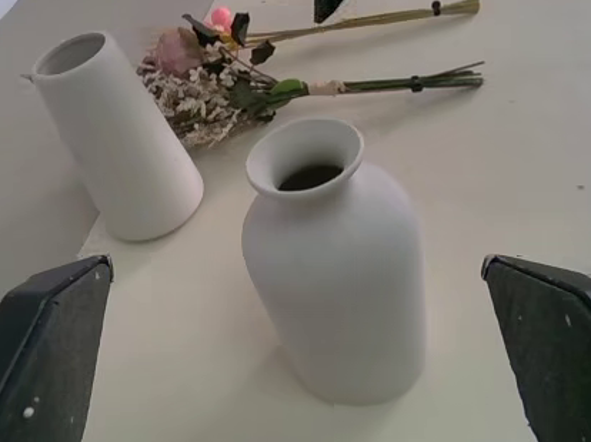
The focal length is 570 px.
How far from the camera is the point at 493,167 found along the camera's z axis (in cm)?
38.6

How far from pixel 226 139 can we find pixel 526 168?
0.773 ft

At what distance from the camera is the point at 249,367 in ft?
1.051

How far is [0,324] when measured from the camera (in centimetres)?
6.8

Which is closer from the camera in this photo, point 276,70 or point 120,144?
point 120,144

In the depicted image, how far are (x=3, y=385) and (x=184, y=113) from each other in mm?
395

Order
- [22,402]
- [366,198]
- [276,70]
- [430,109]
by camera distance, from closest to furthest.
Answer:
1. [22,402]
2. [366,198]
3. [430,109]
4. [276,70]

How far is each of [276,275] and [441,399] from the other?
0.380 ft

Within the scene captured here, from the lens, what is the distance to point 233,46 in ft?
1.440

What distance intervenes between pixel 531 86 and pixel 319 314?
29.3 cm

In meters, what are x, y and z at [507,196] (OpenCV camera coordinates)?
(0.133, -0.015, 0.366)

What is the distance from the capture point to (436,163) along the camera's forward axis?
402 mm

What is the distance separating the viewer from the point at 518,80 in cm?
44.4

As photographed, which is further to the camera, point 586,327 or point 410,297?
point 410,297

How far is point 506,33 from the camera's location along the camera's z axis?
492 mm

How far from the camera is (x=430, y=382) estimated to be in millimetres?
291

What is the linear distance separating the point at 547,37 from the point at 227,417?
0.390 m

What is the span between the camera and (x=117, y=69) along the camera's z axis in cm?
35.2

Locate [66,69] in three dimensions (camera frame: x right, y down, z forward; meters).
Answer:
(-0.151, -0.101, 0.361)

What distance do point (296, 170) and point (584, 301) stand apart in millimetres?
172

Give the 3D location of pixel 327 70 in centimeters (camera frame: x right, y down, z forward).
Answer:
(2.8, -13.6, 51.7)

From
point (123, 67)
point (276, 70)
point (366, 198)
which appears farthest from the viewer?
point (276, 70)

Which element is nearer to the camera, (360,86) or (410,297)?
(410,297)
